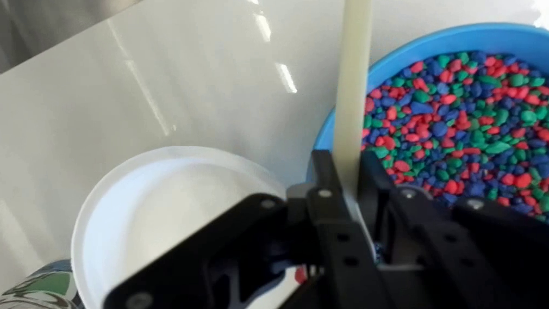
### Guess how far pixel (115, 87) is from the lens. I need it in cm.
About 27.2cm

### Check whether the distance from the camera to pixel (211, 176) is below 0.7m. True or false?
True

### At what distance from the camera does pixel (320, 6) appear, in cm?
About 25.1cm

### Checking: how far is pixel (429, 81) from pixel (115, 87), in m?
About 0.202m

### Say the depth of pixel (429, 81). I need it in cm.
About 21.9cm

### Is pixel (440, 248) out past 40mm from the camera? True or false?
True

